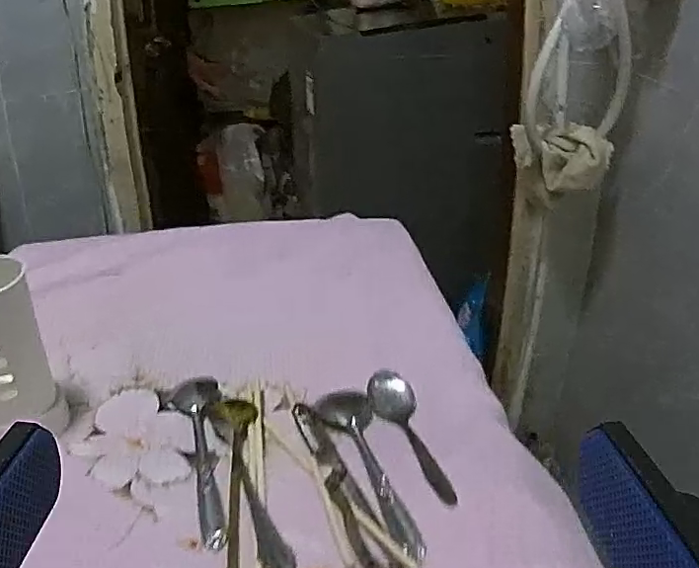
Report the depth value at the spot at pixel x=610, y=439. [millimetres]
99

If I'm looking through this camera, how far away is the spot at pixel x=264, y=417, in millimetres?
421

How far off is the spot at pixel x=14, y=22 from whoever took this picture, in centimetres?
77.8

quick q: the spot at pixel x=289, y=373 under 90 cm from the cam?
Yes.

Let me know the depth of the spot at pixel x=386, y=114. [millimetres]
1314

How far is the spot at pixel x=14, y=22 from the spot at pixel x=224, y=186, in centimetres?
110.0

